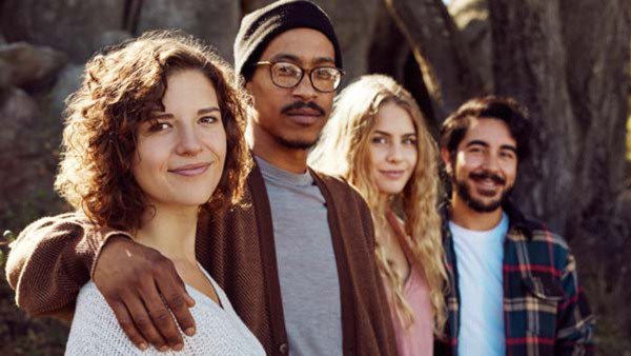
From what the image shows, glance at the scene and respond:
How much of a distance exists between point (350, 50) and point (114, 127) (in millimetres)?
8023

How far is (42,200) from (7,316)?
128cm

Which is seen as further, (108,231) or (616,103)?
(616,103)

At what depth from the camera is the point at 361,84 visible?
4188 mm

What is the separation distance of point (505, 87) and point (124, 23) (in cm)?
484

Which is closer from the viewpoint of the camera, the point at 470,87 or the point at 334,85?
the point at 334,85

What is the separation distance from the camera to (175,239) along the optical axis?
2469 mm

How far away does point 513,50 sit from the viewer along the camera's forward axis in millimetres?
6258

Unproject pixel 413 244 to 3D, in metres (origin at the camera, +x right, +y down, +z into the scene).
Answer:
(0.43, 0.29, 4.00)

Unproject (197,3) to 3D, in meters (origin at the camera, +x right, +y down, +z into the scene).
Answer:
(-1.24, -1.82, 9.52)

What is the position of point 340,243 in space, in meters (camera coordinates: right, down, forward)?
(0.09, 0.23, 3.24)

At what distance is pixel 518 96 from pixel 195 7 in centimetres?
436

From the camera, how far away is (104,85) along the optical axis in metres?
2.33

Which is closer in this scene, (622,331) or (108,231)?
(108,231)

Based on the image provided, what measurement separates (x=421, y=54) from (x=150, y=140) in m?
4.74

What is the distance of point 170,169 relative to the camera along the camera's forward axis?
7.71 ft

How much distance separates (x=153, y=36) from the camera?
2.79m

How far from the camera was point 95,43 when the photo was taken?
922 cm

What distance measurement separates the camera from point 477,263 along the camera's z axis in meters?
4.20

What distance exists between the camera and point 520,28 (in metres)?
6.20

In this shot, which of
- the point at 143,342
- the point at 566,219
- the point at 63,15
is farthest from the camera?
the point at 63,15

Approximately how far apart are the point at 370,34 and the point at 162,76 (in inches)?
325

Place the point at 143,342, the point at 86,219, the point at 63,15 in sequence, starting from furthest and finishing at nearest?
1. the point at 63,15
2. the point at 86,219
3. the point at 143,342
